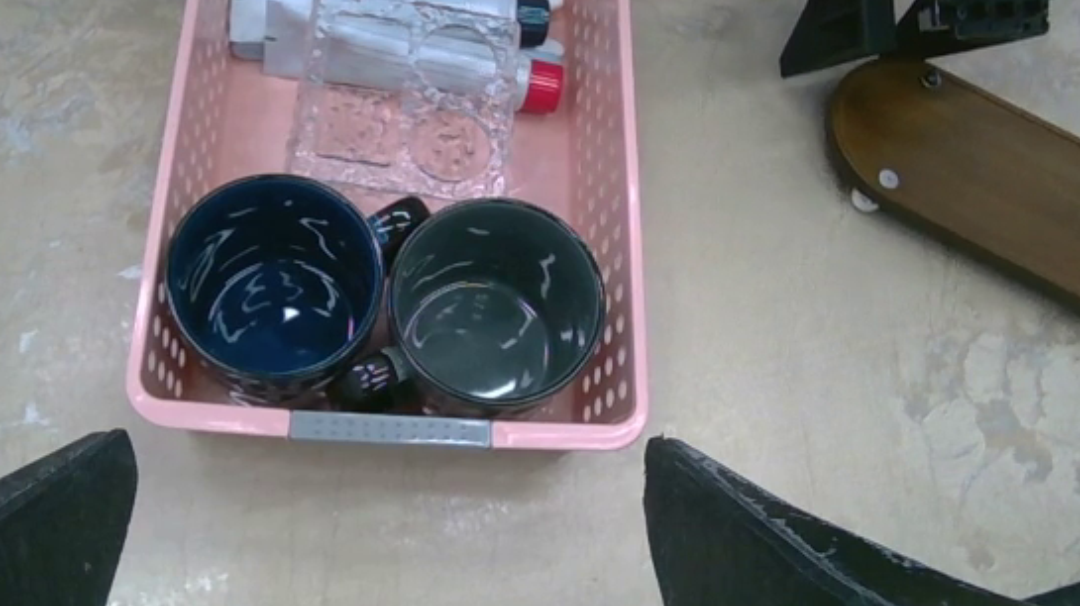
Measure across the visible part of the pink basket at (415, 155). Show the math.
Physical size ~ 20.9 cm
Endpoints: (165, 131), (637, 178)
Size in the image = sqrt((637 - 165)**2 + (178 - 131)**2) = 474 px
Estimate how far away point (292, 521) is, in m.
0.402
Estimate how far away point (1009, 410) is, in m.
0.459
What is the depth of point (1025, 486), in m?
0.445
